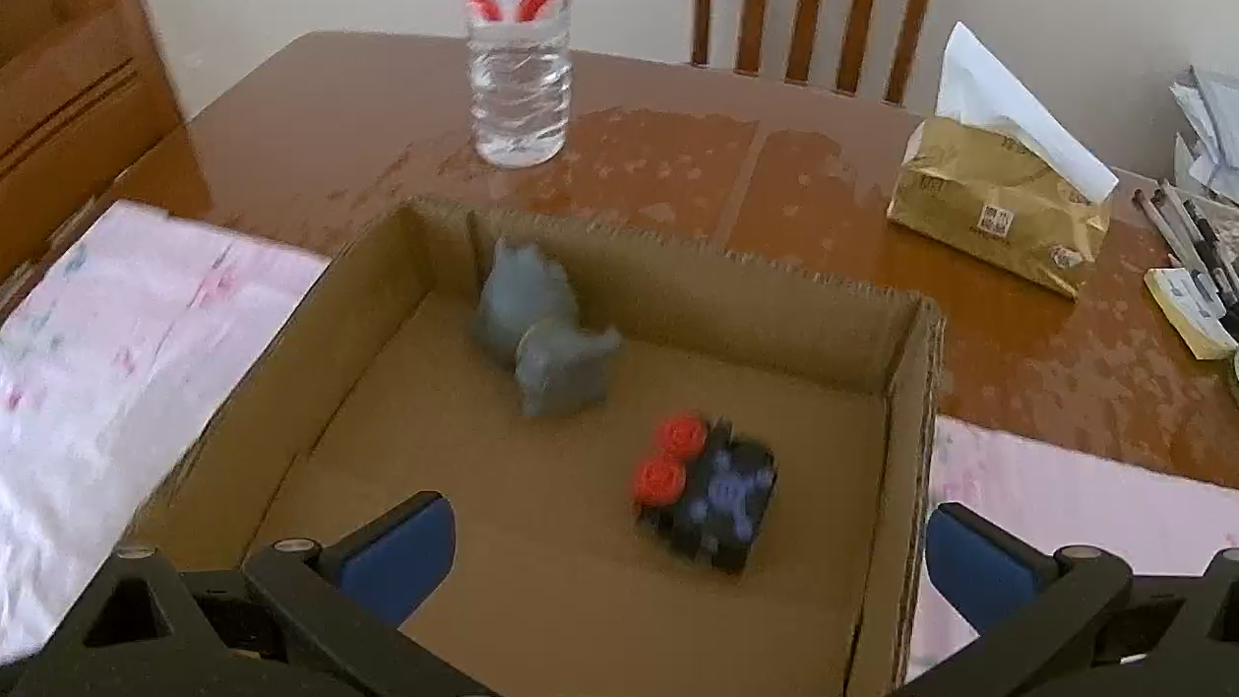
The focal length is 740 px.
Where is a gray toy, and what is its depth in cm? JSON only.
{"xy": [528, 313], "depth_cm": 30.5}
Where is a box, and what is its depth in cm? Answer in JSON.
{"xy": [370, 403], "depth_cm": 31.5}
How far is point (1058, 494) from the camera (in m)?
0.314
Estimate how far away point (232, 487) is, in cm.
24.3
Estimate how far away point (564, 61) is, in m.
0.434
